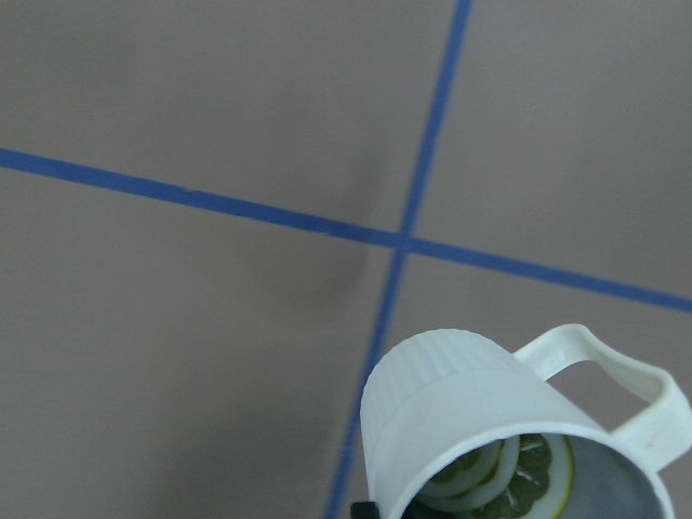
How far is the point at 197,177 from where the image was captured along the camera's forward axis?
275 millimetres

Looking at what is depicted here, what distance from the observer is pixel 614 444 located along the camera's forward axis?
0.139 meters

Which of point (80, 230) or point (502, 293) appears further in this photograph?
point (502, 293)

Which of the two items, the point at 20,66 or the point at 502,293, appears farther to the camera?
the point at 502,293

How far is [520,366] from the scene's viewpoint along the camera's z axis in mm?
164

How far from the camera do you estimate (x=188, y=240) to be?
0.279 meters

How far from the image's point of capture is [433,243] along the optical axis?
0.987ft

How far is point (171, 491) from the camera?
0.295 metres

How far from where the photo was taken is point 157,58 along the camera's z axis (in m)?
0.263

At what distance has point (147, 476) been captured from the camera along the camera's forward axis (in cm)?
29.2

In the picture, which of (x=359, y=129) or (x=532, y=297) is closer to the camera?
(x=359, y=129)

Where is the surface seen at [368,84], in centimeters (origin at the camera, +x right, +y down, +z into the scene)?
(1.2, -10.0, 28.2)

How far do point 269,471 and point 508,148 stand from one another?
0.792 ft

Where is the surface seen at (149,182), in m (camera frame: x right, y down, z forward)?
(-0.106, -0.043, 0.271)

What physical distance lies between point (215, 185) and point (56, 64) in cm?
9.9

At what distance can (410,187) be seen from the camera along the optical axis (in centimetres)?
29.4

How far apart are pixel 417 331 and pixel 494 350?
13.6cm

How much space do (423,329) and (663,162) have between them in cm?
18.6

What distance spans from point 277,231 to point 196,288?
0.181 ft

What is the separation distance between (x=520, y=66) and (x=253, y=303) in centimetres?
20.8

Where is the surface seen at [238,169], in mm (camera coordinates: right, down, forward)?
(-60, -51, 277)
